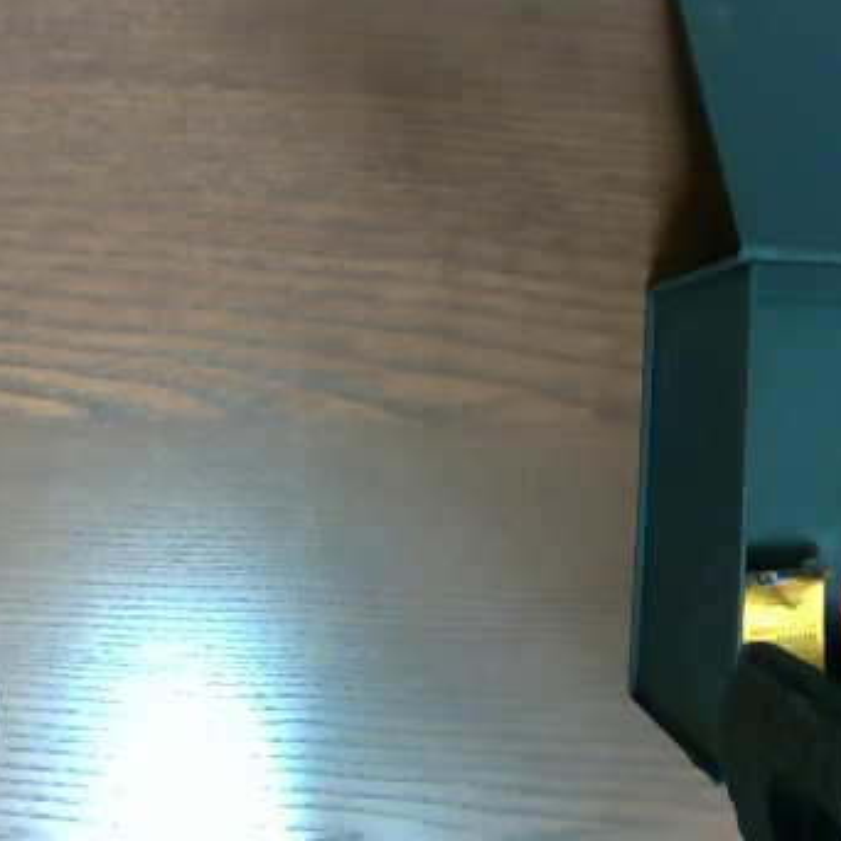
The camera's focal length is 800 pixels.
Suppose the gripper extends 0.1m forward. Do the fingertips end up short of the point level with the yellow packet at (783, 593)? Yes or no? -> Yes
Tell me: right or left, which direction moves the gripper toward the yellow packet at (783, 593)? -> right
